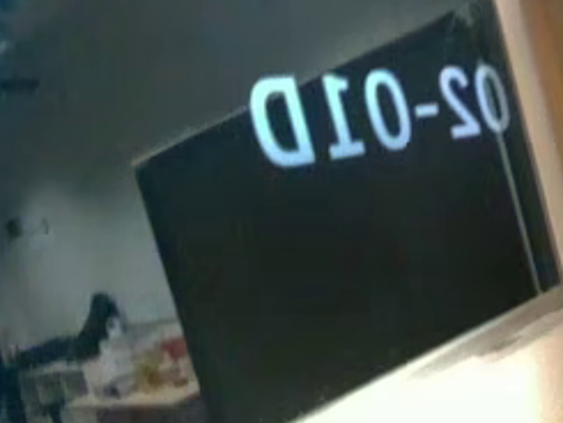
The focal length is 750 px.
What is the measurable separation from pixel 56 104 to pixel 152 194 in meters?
0.096

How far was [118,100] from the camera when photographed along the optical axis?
0.622 m

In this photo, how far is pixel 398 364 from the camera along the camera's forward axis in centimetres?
75.0

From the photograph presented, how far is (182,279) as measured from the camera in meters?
0.623

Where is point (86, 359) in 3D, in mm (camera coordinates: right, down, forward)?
(-138, 108, 562)

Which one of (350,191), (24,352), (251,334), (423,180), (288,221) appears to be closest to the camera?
(24,352)

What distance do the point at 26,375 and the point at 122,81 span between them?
23.9cm

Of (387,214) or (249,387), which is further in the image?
(387,214)

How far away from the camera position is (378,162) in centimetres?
79.0

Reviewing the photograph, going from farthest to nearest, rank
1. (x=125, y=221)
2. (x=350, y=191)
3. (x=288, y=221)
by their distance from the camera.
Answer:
(x=350, y=191) → (x=288, y=221) → (x=125, y=221)

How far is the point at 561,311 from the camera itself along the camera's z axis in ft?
2.987

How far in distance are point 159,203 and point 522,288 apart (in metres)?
0.502

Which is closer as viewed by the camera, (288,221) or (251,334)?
(251,334)

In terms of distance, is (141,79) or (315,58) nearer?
(141,79)

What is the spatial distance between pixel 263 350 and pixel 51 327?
0.591ft

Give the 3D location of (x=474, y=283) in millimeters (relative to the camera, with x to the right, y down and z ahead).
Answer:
(227, 85, 851)

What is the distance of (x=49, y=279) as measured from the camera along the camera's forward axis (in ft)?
1.836

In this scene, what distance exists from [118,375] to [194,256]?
11.5 cm

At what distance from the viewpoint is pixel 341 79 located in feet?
2.557

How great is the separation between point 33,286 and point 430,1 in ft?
1.912

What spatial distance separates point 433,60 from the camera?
883mm

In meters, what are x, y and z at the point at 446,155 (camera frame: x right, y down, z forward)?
(0.195, -0.066, 0.865)

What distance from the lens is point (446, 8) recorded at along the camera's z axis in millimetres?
920
